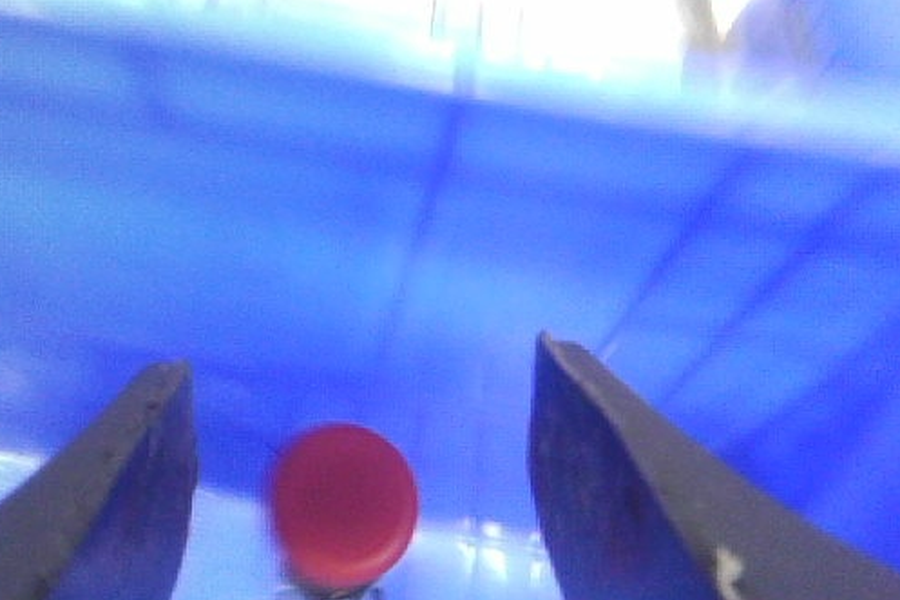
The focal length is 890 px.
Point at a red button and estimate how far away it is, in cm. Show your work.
Position in the image: (355, 544)
Edge pixels: (344, 425), (344, 588)
Span in pixels = 588 − 425 = 163 px
Real span ≈ 4.8 cm
Distance = focal length × real span ÷ span in pixels = 890 × 4.8 ÷ 163 = 26.2 cm
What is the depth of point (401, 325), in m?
0.247
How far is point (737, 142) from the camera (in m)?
0.188
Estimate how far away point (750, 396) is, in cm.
25.9
